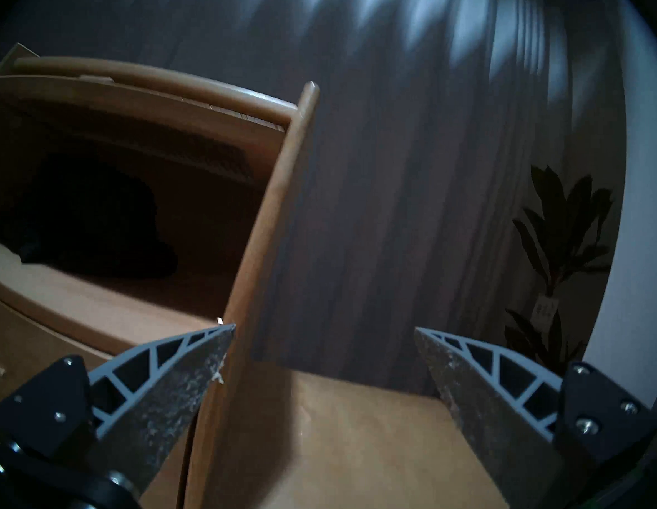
pixel x=423, y=301 camera range	113.1 centimeters
camera range to pixel x=302, y=261	106.9 centimeters
distance from camera to pixel x=513, y=35	113.0 centimeters
camera depth of pixel x=563, y=123	120.8 centimeters
